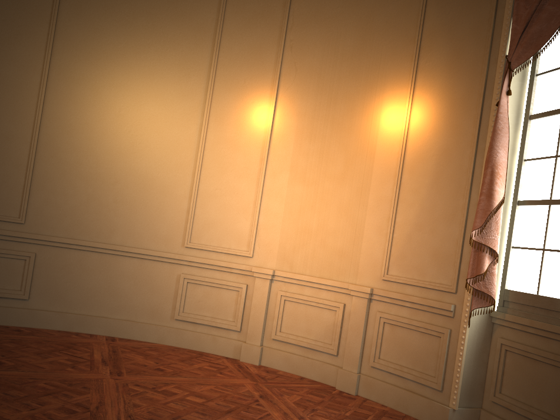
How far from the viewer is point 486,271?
11.5 feet

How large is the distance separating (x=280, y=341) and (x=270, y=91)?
237 cm

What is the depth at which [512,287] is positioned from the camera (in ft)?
11.7

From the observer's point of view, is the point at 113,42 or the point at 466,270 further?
the point at 113,42

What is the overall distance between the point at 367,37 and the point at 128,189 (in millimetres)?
2687

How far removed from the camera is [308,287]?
4672 mm

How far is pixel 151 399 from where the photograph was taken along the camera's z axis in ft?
11.3

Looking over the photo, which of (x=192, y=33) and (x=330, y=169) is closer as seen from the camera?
(x=330, y=169)

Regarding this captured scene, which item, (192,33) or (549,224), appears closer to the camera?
(549,224)

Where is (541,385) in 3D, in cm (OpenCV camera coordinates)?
(167, 112, 321)

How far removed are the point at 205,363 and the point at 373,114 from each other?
262 centimetres

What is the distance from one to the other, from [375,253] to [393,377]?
39.5 inches

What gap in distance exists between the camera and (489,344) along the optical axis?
3.68m

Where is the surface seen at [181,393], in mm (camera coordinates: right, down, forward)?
(-695, 1287, 3652)

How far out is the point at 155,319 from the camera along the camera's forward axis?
515 cm

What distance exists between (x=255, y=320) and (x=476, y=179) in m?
2.34

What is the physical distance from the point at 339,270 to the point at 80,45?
331cm

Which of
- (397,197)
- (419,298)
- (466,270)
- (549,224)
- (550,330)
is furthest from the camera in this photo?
(397,197)

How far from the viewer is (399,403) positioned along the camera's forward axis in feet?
12.8

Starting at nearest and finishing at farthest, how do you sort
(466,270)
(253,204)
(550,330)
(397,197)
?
(550,330) → (466,270) → (397,197) → (253,204)

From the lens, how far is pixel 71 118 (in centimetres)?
522

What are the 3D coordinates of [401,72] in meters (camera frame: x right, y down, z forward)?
(1.03, -1.15, 4.40)

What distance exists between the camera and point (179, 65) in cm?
532
